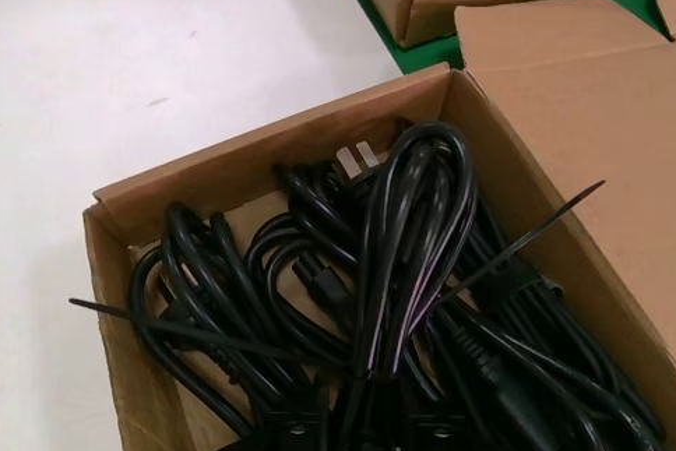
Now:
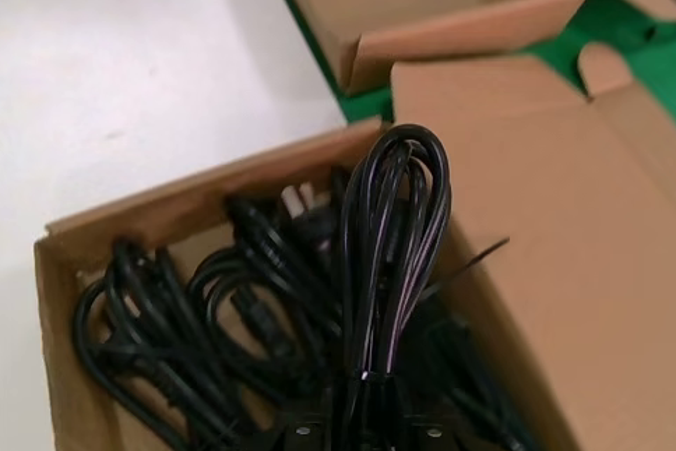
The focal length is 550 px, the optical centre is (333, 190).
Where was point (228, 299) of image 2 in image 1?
[289, 268]
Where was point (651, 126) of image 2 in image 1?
out of view
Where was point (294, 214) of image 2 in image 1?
[351, 175]
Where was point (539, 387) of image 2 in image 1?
[650, 350]
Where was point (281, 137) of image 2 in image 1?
[334, 95]
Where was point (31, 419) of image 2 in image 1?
[89, 400]
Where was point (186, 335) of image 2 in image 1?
[249, 306]
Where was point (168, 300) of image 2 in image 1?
[226, 270]
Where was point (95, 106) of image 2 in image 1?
[136, 73]
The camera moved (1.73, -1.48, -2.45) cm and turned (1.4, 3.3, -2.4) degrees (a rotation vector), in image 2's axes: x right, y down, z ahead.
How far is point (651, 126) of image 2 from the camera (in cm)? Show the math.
In image 1: out of view, so can't triangulate
Estimated depth ≈ 38.0 cm
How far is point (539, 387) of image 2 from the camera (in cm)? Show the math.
In image 1: (650, 350)
Lens distortion: small
With the camera's turn undone = (650, 350) rotated by (-1.4, -3.3, 2.4) degrees = (604, 372)
Parallax in x = 604 - 539 = 65 px
Pixels from centre = 604 - 333 = 271 px
Depth = (focal length * move right - pixels from centre * move ahead) / parallax = (550 * 1.73 - 271 * (-2.45)) / 65 = (951.5 - (-663.95)) / 65 = 1615.45 / 65 = 24.9 cm
